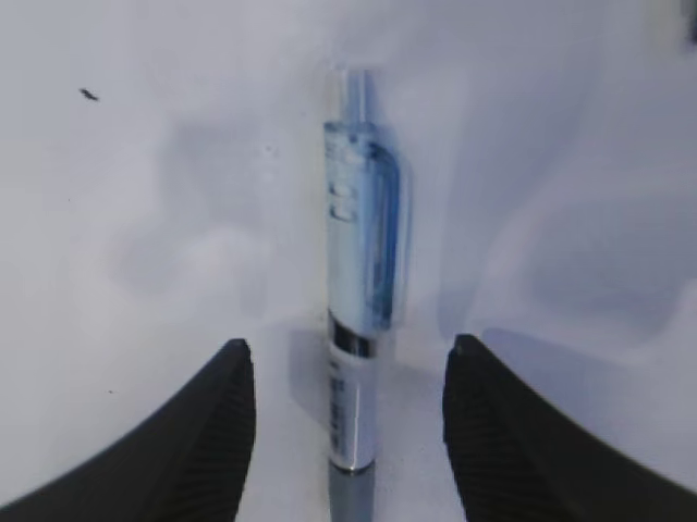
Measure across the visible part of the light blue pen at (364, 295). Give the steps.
True span ≈ 1.5 cm
Endpoints: (328, 296), (392, 295)
Span in the image = sqrt((392 - 328)^2 + (296 - 295)^2) = 64 px
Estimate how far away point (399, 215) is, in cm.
12.0
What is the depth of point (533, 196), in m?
0.116
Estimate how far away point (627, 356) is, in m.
0.127
